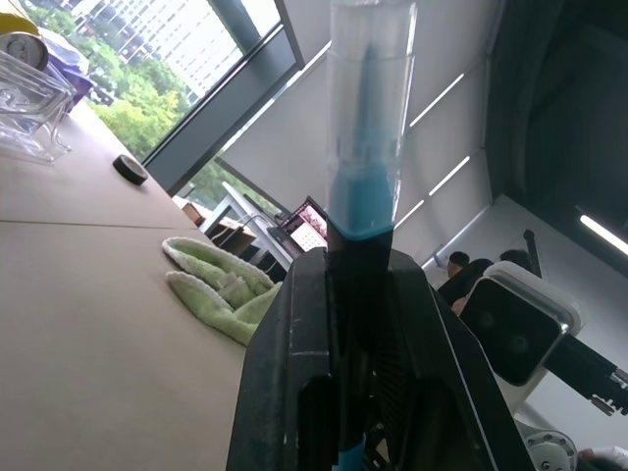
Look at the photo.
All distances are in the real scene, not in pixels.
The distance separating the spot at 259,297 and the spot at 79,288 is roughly 24 cm.
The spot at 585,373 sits 16 cm from the camera.
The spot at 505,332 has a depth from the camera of 17 cm.
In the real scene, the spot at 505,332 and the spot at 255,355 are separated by 14 cm, point to point.
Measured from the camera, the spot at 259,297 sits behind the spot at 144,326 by 19 cm.
